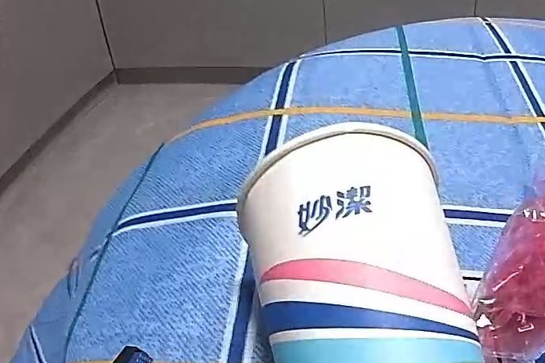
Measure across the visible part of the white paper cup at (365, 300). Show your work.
Real size: about 5.4 cm
Edges: (262, 328), (460, 275)
Apparent size = sqrt((460 - 262)^2 + (328 - 275)^2) = 205 px
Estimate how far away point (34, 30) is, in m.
1.168
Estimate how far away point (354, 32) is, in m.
1.354
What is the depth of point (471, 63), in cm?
32.2
